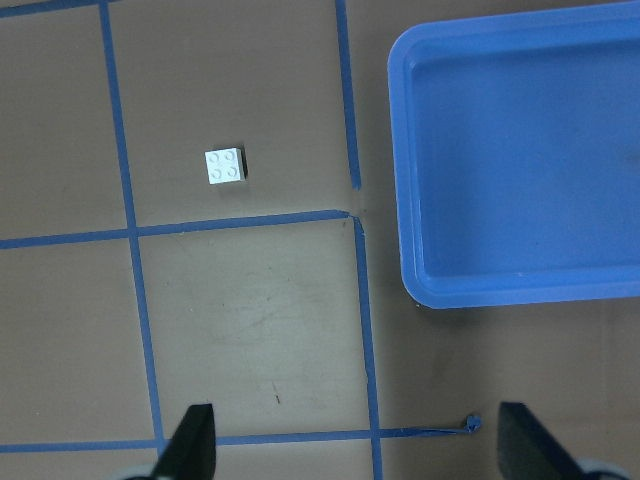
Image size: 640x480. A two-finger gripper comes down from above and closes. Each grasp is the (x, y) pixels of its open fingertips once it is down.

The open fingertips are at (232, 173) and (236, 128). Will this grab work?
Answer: No

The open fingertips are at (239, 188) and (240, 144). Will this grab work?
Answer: Yes

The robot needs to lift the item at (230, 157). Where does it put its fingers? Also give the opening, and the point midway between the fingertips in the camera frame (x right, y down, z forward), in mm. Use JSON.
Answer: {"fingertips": [[200, 169], [253, 163]], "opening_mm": 55, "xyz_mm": [-98, -77, 474]}

